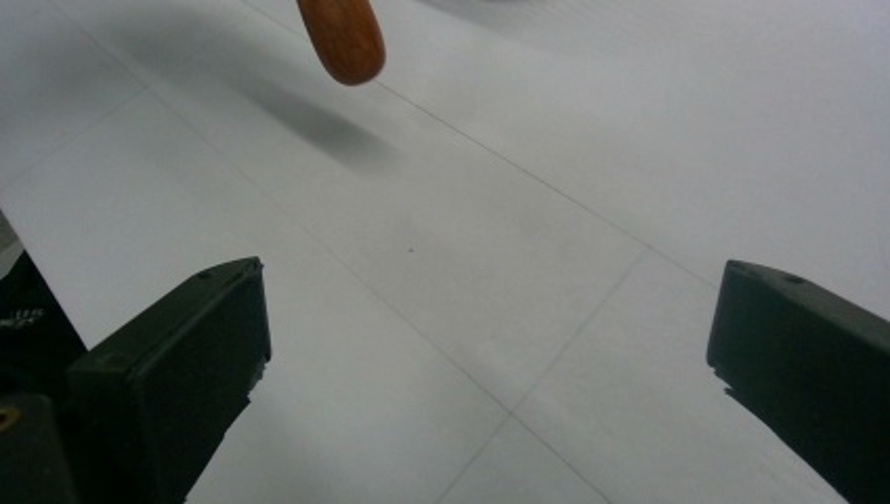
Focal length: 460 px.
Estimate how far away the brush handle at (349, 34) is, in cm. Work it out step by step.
Physical size ≈ 3.1 cm
Edges: (314, 47), (379, 25)
Apparent size = √((379 − 314)² + (47 − 25)²) = 69 px
Depth = focal length × physical size / apparent size = 460 × 3.1 / 69 = 20.7 cm
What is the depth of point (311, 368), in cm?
19.4
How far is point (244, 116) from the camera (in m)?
0.272
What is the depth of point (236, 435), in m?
0.184
